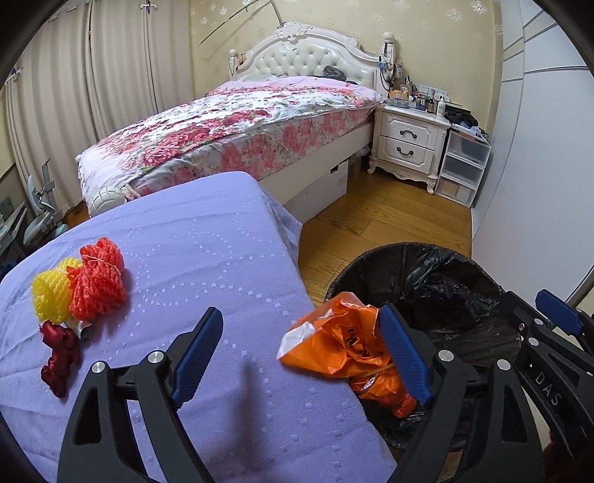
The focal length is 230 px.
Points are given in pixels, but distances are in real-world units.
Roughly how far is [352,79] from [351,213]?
4.121 ft

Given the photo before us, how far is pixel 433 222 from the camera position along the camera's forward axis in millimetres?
1220

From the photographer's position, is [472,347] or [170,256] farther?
[472,347]

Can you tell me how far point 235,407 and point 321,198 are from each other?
1200 millimetres

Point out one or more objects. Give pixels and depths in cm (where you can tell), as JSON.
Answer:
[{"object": "flowered bed", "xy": [229, 129], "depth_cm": 58.9}, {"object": "red net", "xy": [97, 282]}, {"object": "purple-covered table", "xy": [192, 253], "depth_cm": 19.5}, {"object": "yellow net", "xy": [48, 297]}, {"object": "dark red ribbon", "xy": [59, 356]}, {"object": "white nightstand", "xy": [408, 142], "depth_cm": 131.0}]

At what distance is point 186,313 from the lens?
0.150m

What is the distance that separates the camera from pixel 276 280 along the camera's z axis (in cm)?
17.0

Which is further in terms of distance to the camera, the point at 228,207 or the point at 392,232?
the point at 392,232

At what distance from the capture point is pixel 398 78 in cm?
131.8

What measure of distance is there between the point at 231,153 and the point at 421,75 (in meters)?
1.727

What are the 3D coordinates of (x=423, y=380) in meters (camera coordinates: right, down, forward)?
(0.043, 0.045, 0.061)

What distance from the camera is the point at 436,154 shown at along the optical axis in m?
1.248

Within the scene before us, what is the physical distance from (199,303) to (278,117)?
755 millimetres

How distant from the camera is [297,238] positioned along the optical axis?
366mm

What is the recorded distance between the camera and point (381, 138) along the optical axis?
1.411 metres

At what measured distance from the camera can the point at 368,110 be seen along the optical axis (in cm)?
120.5

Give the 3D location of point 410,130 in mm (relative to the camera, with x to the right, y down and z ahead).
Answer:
(741, -799, 1252)

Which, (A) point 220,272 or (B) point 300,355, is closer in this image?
(B) point 300,355
